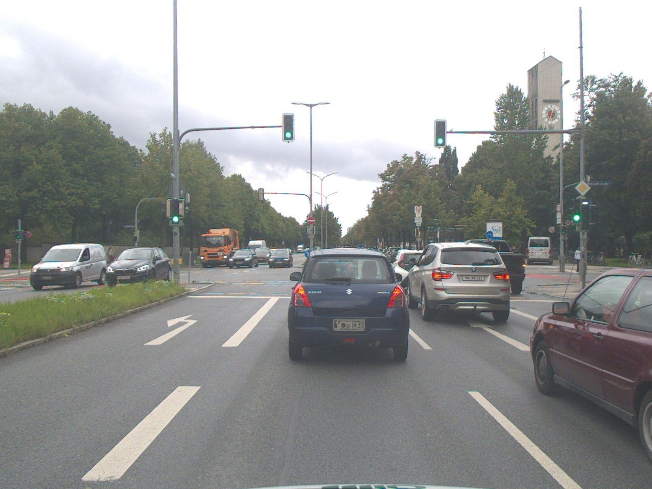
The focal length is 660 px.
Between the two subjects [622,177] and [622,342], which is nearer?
[622,342]

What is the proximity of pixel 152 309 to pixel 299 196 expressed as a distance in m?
37.5

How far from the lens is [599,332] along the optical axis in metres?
5.88

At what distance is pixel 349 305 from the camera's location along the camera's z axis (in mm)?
8511

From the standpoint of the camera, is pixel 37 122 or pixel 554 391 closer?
pixel 554 391

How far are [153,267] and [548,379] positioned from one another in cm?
2203

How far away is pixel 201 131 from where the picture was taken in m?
24.2

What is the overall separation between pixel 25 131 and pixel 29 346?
186 ft

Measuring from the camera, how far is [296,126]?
2406cm

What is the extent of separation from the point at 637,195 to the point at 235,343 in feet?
178

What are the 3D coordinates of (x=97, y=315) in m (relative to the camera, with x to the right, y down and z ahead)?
(-4.46, 1.32, 12.94)

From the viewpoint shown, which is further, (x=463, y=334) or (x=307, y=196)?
(x=307, y=196)

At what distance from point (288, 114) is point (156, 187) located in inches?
1752

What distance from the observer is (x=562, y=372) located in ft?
21.9

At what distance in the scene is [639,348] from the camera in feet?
16.4

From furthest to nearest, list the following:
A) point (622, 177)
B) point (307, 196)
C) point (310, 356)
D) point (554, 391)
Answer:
1. point (622, 177)
2. point (307, 196)
3. point (310, 356)
4. point (554, 391)

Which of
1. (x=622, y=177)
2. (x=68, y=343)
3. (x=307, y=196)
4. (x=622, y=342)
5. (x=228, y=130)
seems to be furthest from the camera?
(x=622, y=177)

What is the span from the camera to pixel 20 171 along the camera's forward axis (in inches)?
2461

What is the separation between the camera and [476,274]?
44.1 ft

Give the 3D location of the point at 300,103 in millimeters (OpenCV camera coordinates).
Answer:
(-2084, -10934, 53417)

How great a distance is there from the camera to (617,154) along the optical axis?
190ft

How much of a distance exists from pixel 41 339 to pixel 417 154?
6697 cm

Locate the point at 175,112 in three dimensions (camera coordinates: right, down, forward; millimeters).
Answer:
(-5515, -4604, 24120)
